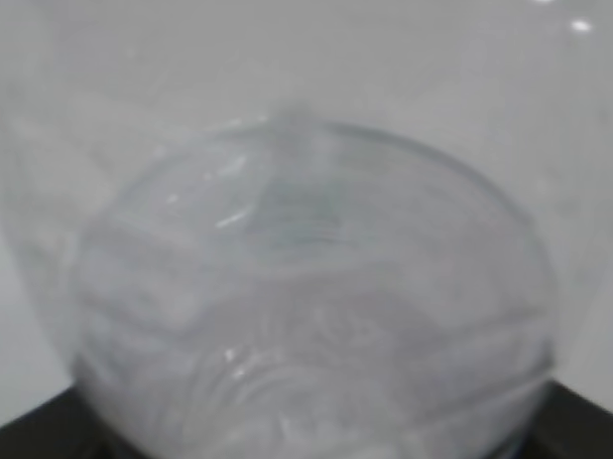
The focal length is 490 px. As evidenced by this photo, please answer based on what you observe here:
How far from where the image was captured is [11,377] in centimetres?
36.0

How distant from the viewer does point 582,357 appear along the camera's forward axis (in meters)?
0.38

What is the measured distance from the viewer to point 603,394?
0.38 metres

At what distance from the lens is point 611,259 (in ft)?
1.17

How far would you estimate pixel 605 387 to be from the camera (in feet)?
1.25
